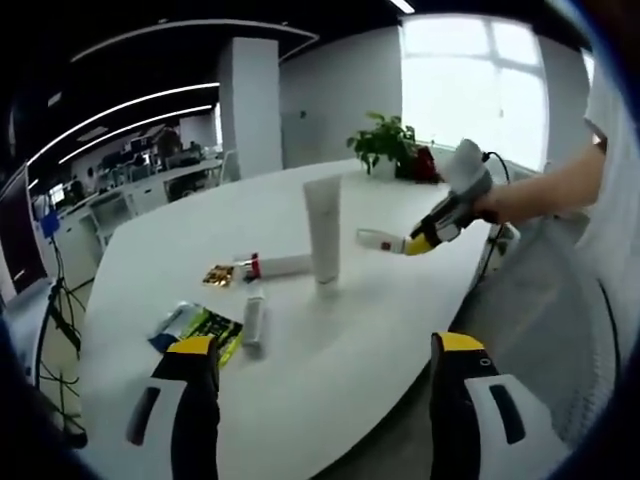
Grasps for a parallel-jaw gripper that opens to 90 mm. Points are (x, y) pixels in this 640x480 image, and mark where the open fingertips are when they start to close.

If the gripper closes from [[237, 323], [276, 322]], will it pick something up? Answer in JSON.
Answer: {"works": true}

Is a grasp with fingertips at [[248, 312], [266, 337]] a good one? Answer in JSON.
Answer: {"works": false, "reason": "too_narrow"}

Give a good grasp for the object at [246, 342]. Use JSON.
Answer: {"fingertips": [[241, 319], [272, 318]]}

